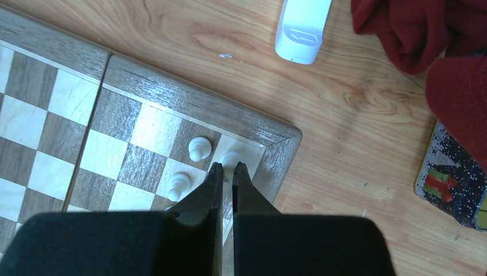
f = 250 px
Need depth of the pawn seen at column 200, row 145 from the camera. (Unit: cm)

About 17 cm

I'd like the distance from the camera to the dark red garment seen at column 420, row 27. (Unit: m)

About 0.15 m

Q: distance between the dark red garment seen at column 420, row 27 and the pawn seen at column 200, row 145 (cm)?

About 16 cm

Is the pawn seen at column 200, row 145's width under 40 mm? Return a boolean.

True

